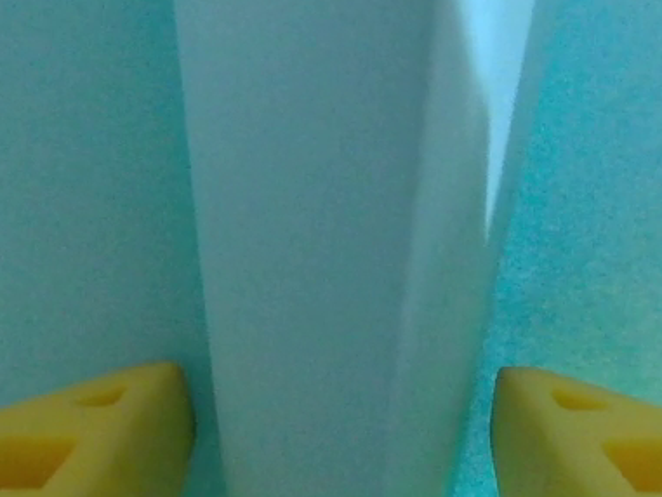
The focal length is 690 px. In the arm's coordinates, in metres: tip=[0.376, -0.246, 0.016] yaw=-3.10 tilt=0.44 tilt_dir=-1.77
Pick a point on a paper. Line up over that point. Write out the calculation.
Paper: pixel (654, 282)
Going straight down, the gripper lands at: (338, 399)
Offset right in the image ≈ 0.045 m
Offset up in the image ≈ 0.015 m
Image right, in the arm's axes = (cos(yaw), sin(yaw)) = (cos(-3.10), sin(-3.10)) = (-0.999, -0.042)
Image up, in the arm's axes = (-sin(yaw), cos(yaw)) = (0.042, -0.999)
Move = offset right × image right + offset up × image up = 0.045 × (-0.999, -0.042) + 0.015 × (0.042, -0.999) = (-0.044, -0.017) m
Goal = tip + move = (0.376, -0.246) + (-0.044, -0.017) = (0.332, -0.263) m
Length of the move = √((-0.044)² + (-0.017)²) = 0.047 m
Already lined up (within 0.02 m)? 0.047 ≥ 0.02, so no
